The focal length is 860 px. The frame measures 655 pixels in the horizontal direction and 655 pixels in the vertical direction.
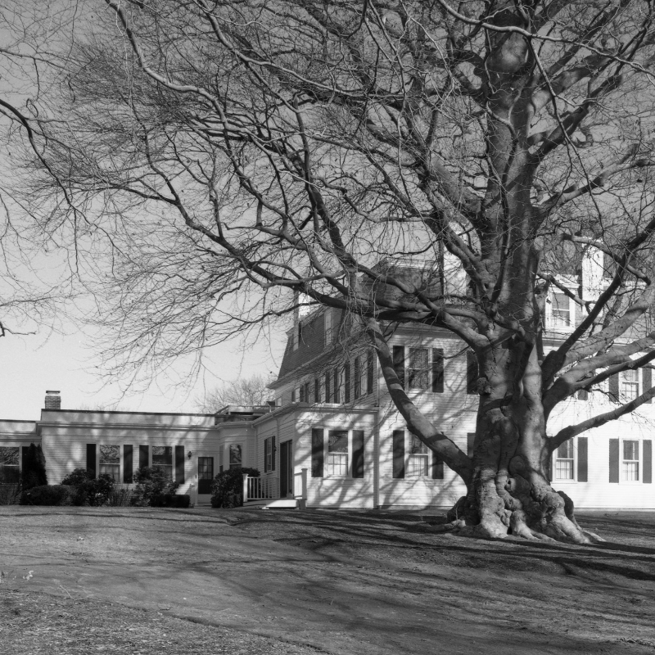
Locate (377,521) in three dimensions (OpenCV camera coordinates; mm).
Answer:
(970, 3791, 16922)

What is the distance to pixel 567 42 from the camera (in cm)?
854

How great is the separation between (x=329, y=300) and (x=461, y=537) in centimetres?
449

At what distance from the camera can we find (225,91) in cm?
1138

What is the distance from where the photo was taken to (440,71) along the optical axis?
1288 cm

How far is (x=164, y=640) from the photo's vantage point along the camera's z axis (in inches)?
236

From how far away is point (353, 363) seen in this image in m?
28.4

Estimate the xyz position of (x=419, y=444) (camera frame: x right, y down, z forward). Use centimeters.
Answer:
(302, 385, 2833)

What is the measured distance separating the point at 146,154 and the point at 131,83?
3027 mm

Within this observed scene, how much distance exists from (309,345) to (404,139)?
31.2ft

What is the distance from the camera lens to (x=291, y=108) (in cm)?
987

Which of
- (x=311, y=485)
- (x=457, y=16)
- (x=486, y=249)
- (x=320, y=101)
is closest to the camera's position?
(x=457, y=16)

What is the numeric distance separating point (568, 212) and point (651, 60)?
2.81 meters

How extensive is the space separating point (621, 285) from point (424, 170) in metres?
4.16

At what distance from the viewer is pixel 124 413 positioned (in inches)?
1394

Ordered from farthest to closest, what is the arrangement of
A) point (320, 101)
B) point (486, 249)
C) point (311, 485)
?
1. point (311, 485)
2. point (486, 249)
3. point (320, 101)

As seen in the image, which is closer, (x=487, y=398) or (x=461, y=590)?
(x=461, y=590)

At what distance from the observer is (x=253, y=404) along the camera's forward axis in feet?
208

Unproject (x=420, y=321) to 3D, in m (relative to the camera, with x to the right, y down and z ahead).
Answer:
(1.59, -0.10, 14.76)

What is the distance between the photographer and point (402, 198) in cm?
1144

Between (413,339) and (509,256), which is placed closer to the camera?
(509,256)

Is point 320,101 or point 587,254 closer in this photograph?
point 320,101

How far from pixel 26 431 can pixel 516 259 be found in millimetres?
27663
